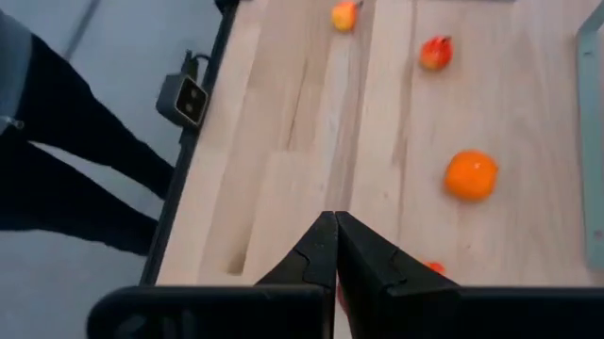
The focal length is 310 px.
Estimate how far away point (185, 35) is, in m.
1.64
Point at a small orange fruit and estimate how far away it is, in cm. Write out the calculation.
Position in the image: (470, 175)
Edges: (465, 199), (477, 151)
Size in pixels = sqrt((477 - 465)**2 + (199 - 151)**2) = 49 px
Actual size ~ 4.1 cm
Distance = focal length * actual size / size in pixels = 310 * 4.1 / 49 = 25.9 cm
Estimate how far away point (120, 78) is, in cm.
168.1
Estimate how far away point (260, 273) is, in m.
0.29
